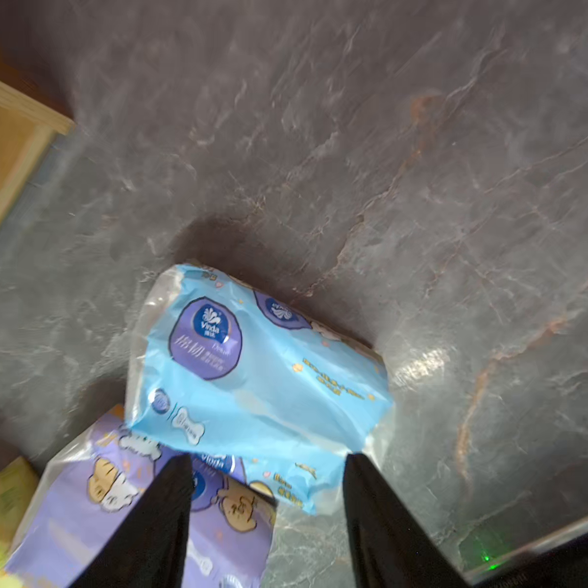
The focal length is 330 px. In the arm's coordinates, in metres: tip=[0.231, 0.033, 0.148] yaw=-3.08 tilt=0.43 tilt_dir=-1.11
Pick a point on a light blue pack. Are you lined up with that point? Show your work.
Light blue pack: at (251, 384)
Where the gripper would land: (294, 375)
Gap right in the picture ≈ -0.023 m
Gap up in the picture ≈ -0.005 m
Picture right, in the arm's axes = (cos(yaw), sin(yaw)) = (cos(-3.08), sin(-3.08)) = (-0.998, -0.062)
Picture up, in the arm's axes = (-sin(yaw), cos(yaw)) = (0.062, -0.998)
Move = gap right × picture right + gap up × picture up = -0.023 × (-0.998, -0.062) + (-0.005) × (0.062, -0.998) = (0.023, 0.006) m
Target = tip + move = (0.231, 0.033) + (0.023, 0.006) = (0.254, 0.039) m
Length of the move = √(0.023² + 0.006²) = 0.024 m
Lined up (within 0.02 m)? 0.024 ≥ 0.02, so no
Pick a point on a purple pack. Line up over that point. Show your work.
Purple pack: at (97, 478)
Where the gripper would land: (294, 375)
Gap right in the picture ≈ -0.121 m
Gap up in the picture ≈ -0.068 m
Picture right, in the arm's axes = (cos(yaw), sin(yaw)) = (cos(-3.08), sin(-3.08)) = (-0.998, -0.062)
Picture up, in the arm's axes = (-sin(yaw), cos(yaw)) = (0.062, -0.998)
Move = gap right × picture right + gap up × picture up = -0.121 × (-0.998, -0.062) + (-0.068) × (0.062, -0.998) = (0.117, 0.075) m
Target = tip + move = (0.231, 0.033) + (0.117, 0.075) = (0.348, 0.108) m
Length of the move = √(0.117² + 0.075²) = 0.139 m
Lined up already (within 0.02 m)? 0.139 ≥ 0.02, so no
